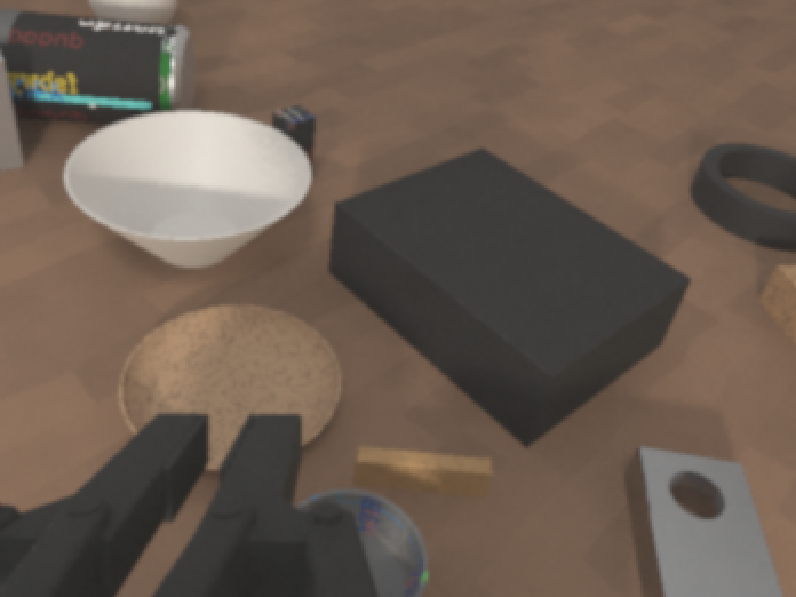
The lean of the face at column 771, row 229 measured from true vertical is 1°.
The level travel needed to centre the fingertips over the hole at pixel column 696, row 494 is 18.3 cm.
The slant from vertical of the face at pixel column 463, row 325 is 0°.
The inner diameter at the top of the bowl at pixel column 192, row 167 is 11.6 cm.
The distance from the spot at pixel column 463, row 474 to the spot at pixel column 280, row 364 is 10.0 cm.
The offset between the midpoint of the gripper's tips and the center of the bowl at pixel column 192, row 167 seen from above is 23.2 cm.
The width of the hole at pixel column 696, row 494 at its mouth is 2.2 cm.
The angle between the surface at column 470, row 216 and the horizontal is 0°.
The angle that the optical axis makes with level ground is 41°.
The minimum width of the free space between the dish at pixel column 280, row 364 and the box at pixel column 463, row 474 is 1.7 cm.
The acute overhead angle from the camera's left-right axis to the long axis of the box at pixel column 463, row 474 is 1°.
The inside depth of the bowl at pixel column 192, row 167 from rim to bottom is 4.4 cm.
